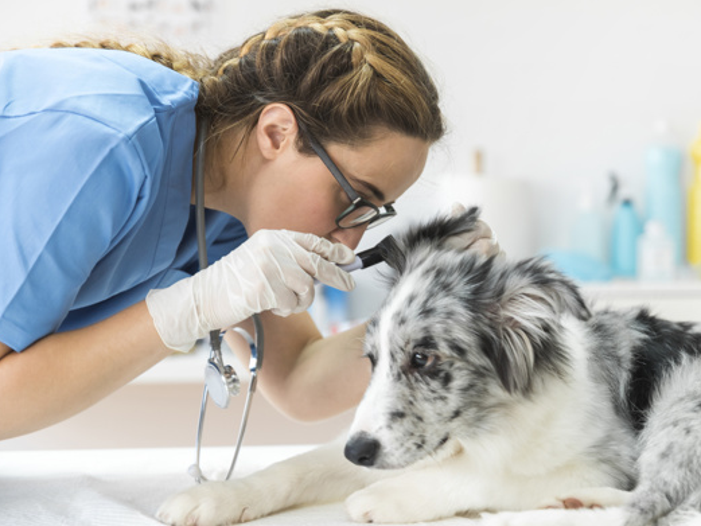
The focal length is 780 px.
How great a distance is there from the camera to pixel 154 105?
4.86 ft

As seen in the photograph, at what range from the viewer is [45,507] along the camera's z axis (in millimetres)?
1436

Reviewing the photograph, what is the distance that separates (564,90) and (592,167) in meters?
0.42

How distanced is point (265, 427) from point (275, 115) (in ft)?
7.61

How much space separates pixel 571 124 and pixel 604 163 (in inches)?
10.4

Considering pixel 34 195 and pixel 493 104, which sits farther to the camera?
pixel 493 104

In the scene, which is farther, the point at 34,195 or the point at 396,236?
the point at 396,236

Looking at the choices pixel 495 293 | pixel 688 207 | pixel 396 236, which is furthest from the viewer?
pixel 688 207

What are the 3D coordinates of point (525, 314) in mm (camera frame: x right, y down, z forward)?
(309, 90, 1377)

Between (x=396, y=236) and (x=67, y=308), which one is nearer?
(x=67, y=308)

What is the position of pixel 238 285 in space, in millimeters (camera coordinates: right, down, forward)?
(-201, 41, 1418)

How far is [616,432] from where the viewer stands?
135 cm

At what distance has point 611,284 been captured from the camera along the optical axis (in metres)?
3.57

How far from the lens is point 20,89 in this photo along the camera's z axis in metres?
1.38

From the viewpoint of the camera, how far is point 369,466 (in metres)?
1.29

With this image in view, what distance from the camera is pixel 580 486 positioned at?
1.30 meters

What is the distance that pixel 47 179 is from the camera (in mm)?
1282

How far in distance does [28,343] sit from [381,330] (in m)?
0.60

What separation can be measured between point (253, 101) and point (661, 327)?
93 centimetres

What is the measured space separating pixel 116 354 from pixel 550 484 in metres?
0.78

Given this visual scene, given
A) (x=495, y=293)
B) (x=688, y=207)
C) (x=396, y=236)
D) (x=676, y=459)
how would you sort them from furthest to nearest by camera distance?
(x=688, y=207), (x=396, y=236), (x=495, y=293), (x=676, y=459)

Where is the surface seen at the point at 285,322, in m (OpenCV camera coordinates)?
(-0.16, 0.15, 2.01)

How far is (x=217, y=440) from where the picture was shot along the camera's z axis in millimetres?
3612
